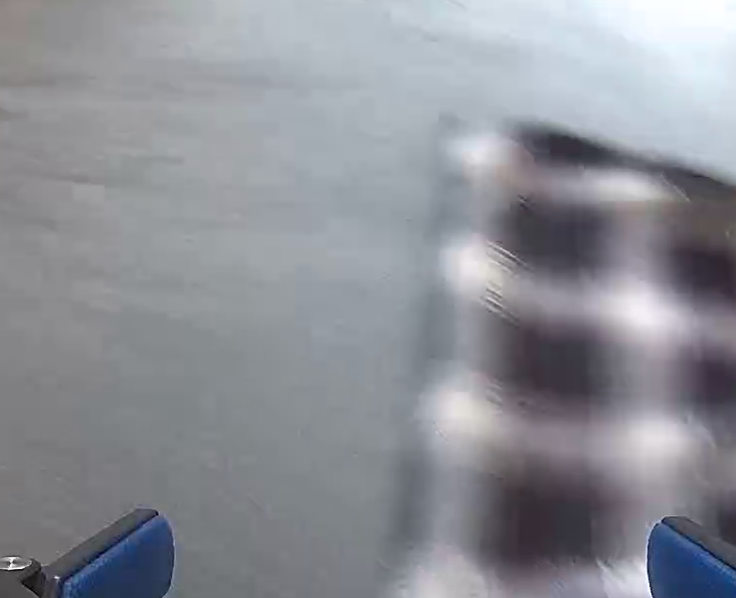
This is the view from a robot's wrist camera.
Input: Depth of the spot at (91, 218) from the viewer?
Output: 23.9 cm
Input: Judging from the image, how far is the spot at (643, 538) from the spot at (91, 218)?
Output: 20.0 cm
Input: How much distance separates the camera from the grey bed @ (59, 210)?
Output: 23.9 cm
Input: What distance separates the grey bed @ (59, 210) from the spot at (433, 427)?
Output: 14.4 cm
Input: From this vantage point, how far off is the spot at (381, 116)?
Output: 29.5 cm
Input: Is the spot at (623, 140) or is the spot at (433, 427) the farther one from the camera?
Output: The spot at (623, 140)
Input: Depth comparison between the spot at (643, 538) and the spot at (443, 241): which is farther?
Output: The spot at (443, 241)
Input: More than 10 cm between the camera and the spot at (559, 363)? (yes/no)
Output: Yes
